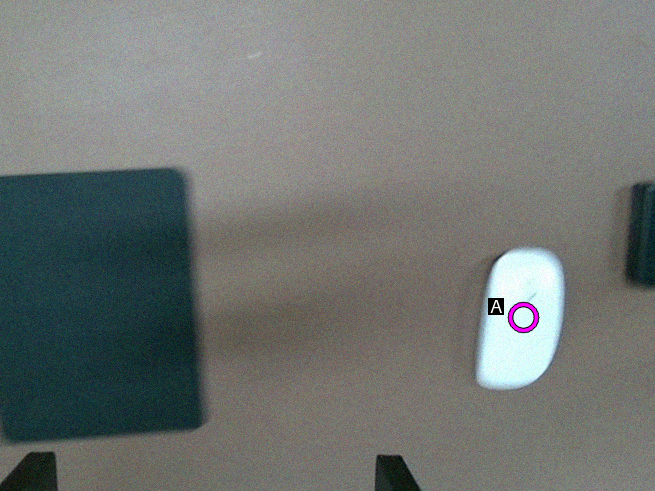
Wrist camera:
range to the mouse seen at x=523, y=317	0.42 metres
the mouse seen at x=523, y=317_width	0.07 metres
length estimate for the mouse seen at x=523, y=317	0.12 metres
